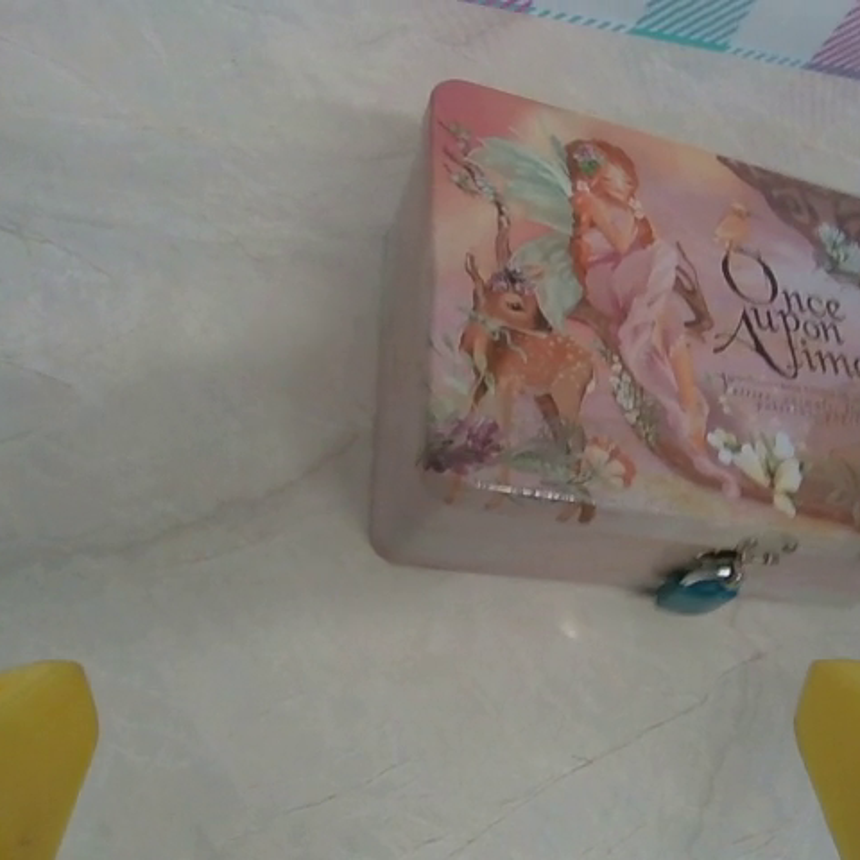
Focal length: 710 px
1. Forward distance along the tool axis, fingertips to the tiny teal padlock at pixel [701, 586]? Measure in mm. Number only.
139
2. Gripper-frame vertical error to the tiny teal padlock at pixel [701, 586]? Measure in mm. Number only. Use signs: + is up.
-92
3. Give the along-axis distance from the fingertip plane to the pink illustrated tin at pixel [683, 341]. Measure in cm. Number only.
17.3
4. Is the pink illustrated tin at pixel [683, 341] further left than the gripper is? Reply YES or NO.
NO
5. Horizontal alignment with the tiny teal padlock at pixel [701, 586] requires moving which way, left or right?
right
